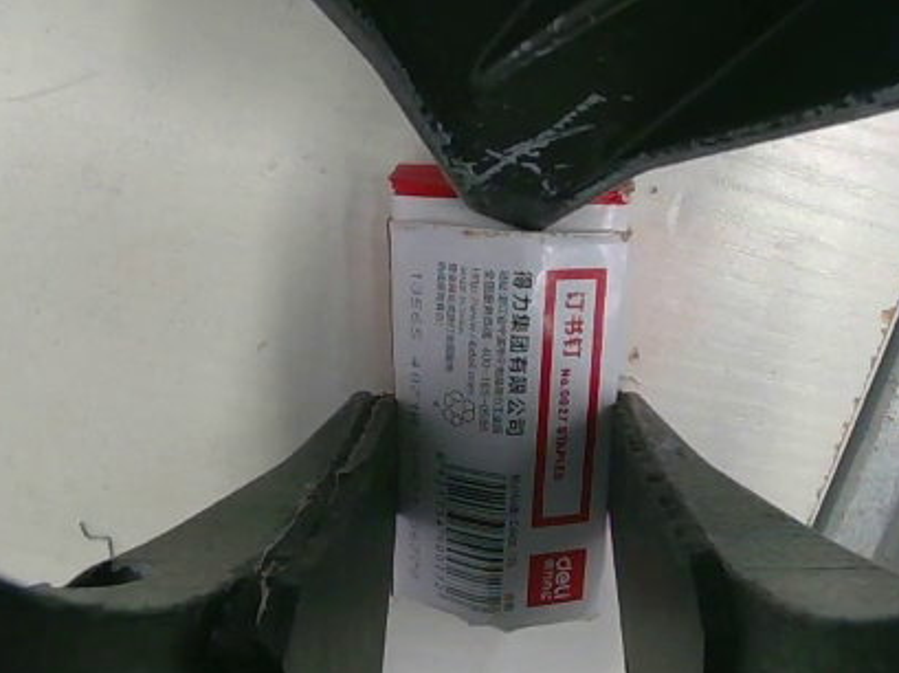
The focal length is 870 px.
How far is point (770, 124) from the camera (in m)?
0.083
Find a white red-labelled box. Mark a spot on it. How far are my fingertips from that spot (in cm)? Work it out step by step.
Where the fingertips would meet: pixel (504, 410), depth: about 14.9 cm
White red-labelled box: pixel (506, 317), depth: about 13.1 cm
Forward = object depth - fingertip depth = 13.1 - 14.9 = -1.8 cm
Right of the fingertips: about 0.0 cm
Down from the fingertips: about -1.6 cm
Total distance = sqrt(forward^2 + right^2 + down^2) = sqrt((-1.8)^2 + 0.0^2 + (-1.6)^2) = 2.4 cm
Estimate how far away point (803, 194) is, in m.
0.141
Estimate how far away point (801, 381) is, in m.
0.150
